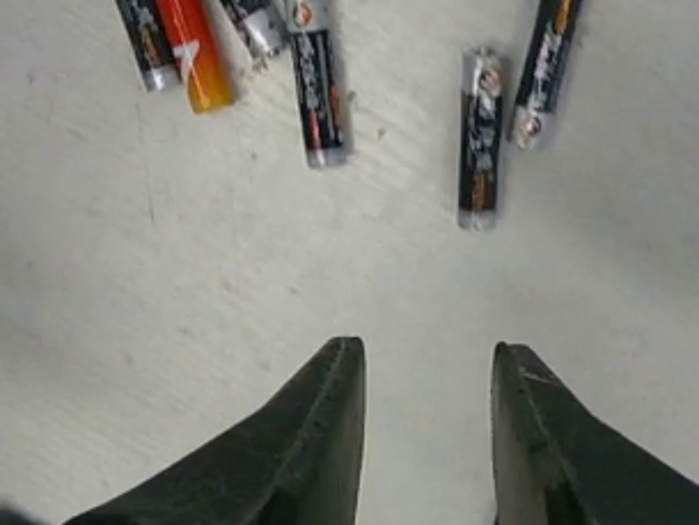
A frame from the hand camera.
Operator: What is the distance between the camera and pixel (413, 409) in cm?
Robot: 24.8
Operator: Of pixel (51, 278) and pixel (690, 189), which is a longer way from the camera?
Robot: pixel (51, 278)
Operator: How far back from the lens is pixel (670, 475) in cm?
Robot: 8.7
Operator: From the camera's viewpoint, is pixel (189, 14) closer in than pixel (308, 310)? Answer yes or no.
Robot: yes
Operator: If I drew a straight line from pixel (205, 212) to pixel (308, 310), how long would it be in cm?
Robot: 3.7
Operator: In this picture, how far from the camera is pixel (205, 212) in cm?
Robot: 23.9
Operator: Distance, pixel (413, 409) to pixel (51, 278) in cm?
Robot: 10.5
